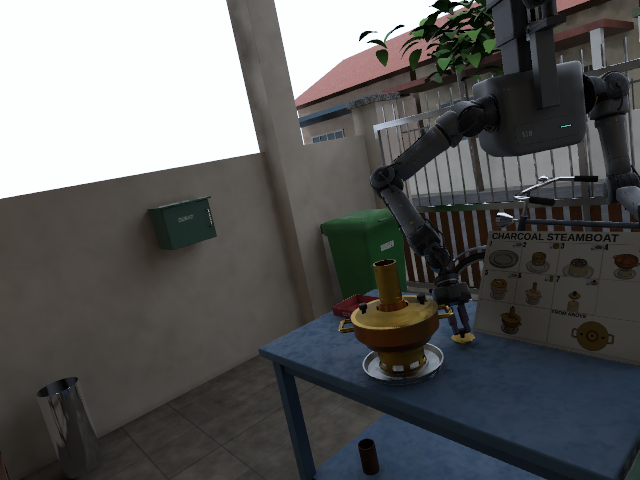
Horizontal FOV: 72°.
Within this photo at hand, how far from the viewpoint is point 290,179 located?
11.042 ft

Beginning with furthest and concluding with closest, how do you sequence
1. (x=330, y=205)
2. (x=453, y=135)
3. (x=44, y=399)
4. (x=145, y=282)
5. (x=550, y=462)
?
(x=330, y=205)
(x=145, y=282)
(x=44, y=399)
(x=453, y=135)
(x=550, y=462)

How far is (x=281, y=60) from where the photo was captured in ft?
10.824

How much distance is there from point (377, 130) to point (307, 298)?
1582 mm

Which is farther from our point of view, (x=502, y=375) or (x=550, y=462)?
(x=502, y=375)

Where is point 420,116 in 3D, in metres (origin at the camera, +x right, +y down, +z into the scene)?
(0.796, -0.978, 3.500)

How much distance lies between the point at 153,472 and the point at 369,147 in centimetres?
305.7

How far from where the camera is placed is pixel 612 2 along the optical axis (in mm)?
8677

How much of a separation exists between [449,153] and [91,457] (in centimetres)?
921.5

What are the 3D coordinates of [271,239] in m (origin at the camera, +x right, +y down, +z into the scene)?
(-0.381, -0.004, 3.470)

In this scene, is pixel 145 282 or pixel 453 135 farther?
pixel 145 282

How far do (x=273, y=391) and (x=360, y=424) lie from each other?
28.46 inches

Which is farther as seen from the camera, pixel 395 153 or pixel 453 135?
pixel 395 153

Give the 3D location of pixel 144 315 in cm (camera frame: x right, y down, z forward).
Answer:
(-113.0, 48.6, 284.4)

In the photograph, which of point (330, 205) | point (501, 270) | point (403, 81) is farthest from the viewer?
point (403, 81)

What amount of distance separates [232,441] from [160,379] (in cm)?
81.5

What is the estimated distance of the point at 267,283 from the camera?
3450mm

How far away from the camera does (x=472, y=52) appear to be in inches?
361.10

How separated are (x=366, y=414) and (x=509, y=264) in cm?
144.3

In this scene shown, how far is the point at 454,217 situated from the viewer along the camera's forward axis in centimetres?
353.2

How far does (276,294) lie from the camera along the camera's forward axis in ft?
11.504

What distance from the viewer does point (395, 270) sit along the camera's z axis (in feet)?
3.604

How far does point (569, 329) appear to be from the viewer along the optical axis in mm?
1084
